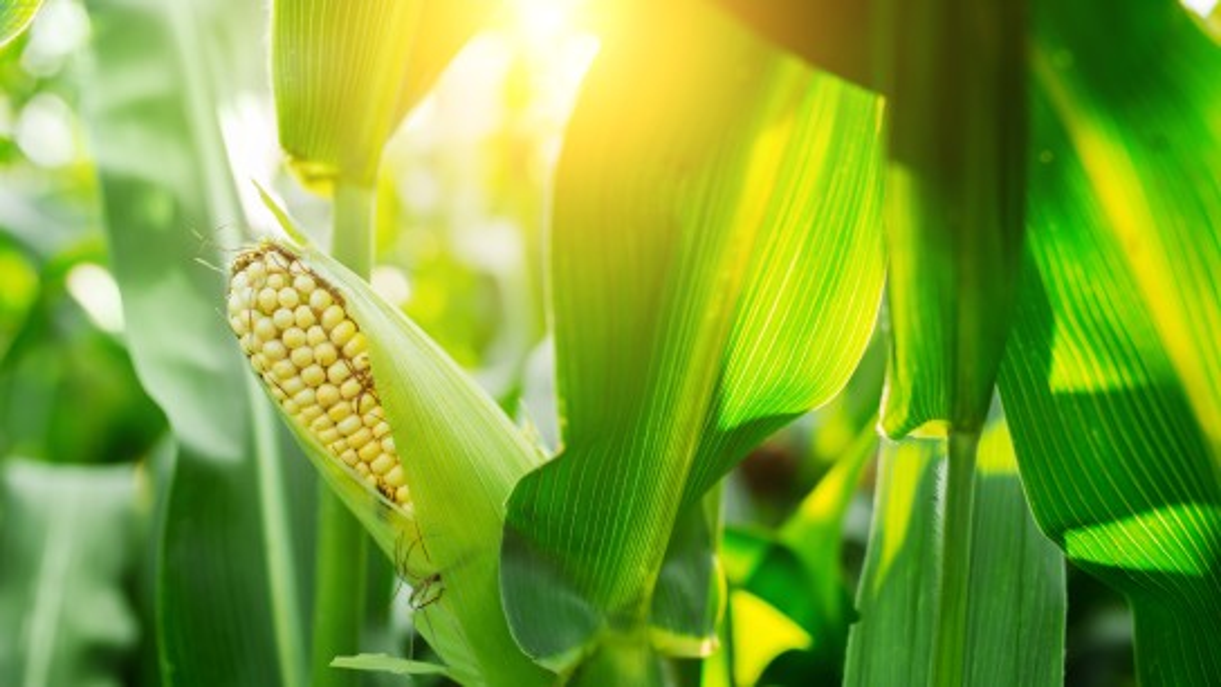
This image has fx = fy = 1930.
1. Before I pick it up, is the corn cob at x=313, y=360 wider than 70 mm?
no
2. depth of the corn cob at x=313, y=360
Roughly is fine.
I'd say 741 mm.
